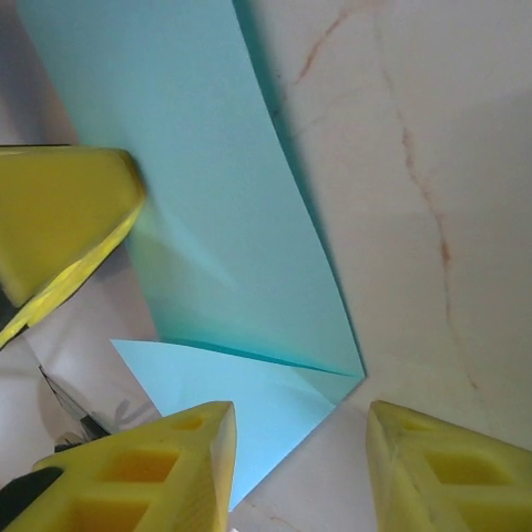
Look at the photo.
fingertip-to-paper @ (234, 238) distance: 43 mm
